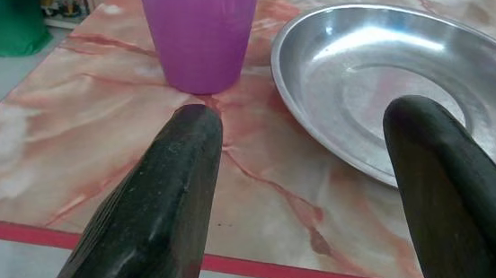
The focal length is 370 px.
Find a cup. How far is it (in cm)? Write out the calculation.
Position in the image: (198, 13)
Edge pixels: (146, 17), (253, 17)
Size in pixels = 253 - 146 = 107 px
Physical size ≈ 6.2 cm
Distance from the camera = focal length · physical size / size in pixels = 370 · 6.2 / 107 = 21.4 cm
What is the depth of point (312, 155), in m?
0.219
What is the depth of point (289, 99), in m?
0.208
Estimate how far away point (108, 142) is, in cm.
21.0
